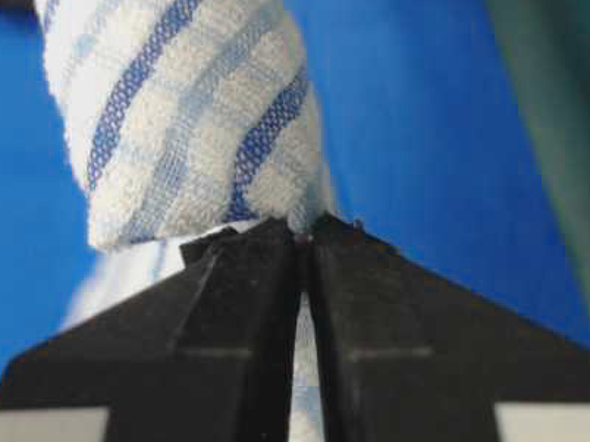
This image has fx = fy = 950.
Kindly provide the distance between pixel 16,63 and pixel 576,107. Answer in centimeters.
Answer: Around 36.8 cm.
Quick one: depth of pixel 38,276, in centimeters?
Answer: Around 56.1 cm.
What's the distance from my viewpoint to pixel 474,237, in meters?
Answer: Around 0.640 m.
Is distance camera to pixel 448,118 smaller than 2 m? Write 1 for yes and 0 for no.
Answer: 1
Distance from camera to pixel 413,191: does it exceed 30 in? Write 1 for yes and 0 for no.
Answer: 0
